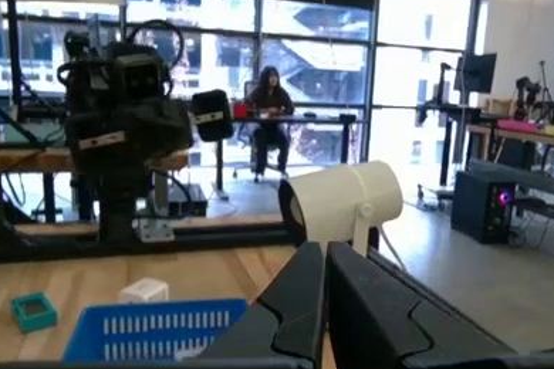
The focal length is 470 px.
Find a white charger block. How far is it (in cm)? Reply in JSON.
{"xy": [147, 290], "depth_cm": 53.9}
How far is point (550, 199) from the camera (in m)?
3.383
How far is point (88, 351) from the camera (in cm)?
40.8
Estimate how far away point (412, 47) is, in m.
4.631
